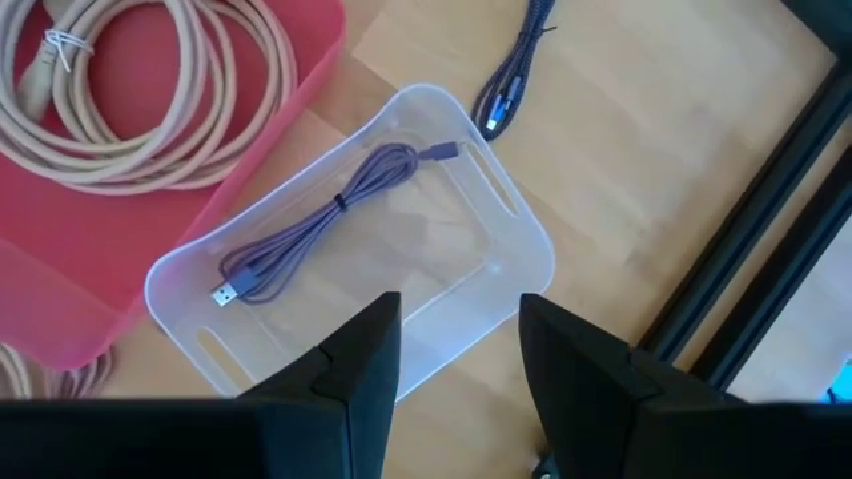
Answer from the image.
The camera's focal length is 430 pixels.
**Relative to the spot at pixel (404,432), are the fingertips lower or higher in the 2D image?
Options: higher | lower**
higher

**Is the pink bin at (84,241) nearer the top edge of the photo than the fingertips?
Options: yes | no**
yes

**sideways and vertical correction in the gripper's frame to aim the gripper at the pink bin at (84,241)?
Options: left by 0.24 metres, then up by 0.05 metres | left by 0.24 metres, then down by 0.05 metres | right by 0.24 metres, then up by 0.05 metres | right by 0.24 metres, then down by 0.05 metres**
left by 0.24 metres, then down by 0.05 metres

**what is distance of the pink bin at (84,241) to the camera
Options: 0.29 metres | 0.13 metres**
0.29 metres

